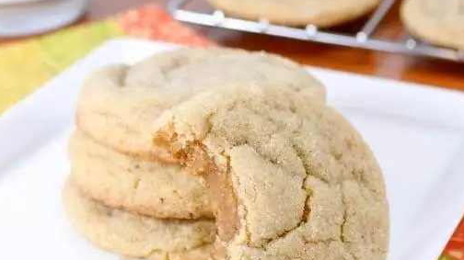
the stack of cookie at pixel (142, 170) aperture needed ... 3 inches
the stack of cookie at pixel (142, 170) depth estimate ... 18 inches
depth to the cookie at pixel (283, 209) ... 16 inches
